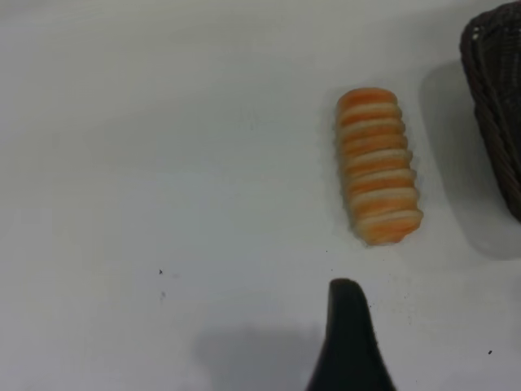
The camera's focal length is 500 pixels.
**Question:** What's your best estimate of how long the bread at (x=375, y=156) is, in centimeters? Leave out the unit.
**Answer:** 14.3

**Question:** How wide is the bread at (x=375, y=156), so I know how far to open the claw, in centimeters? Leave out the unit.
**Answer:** 6.1

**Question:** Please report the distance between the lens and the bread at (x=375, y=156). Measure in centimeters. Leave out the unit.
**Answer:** 44.0

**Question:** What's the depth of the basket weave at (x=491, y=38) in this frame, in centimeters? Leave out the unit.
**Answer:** 43.2

